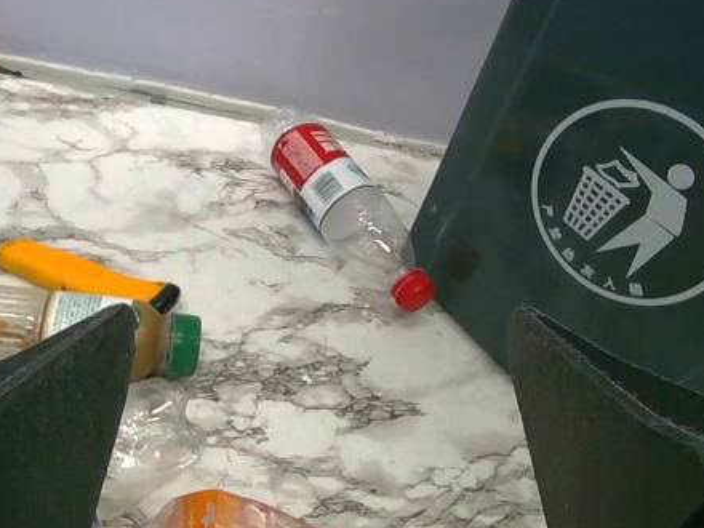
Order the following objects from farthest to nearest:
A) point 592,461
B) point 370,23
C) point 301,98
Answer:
point 301,98
point 370,23
point 592,461

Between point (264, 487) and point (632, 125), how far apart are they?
310mm

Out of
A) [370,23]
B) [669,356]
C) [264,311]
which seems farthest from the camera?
[370,23]

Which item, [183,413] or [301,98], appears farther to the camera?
[301,98]

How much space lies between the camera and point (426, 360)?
0.51m

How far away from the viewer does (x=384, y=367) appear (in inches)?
19.17

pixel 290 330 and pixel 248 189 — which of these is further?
pixel 248 189

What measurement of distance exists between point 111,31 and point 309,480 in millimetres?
471

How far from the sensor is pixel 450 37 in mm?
657

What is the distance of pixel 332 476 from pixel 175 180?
0.29m

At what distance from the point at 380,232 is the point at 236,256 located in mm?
120

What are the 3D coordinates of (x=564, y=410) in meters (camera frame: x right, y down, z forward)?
(0.038, 0.026, 0.112)

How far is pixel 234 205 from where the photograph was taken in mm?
556

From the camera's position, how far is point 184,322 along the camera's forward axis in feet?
1.32

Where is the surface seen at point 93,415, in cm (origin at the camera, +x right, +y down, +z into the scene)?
(-5.2, 3.0, 12.6)

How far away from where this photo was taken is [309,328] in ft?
1.60

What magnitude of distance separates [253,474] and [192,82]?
43.3 centimetres

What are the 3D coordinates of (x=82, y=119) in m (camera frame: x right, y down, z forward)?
(-0.247, -0.133, 0.567)

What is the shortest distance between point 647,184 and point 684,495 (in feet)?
1.09

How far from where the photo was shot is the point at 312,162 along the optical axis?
0.54m

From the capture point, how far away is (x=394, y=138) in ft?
2.37

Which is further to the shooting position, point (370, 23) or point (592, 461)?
point (370, 23)

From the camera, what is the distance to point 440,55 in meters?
0.67
